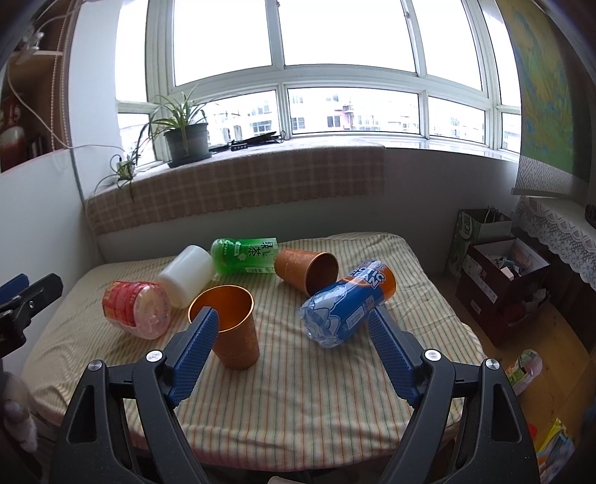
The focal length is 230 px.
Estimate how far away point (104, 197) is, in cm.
51.2
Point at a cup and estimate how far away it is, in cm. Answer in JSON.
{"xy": [237, 345], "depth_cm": 21.2}
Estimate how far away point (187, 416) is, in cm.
18.0
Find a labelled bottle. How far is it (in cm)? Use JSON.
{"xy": [332, 315], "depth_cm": 23.0}
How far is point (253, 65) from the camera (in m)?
0.95
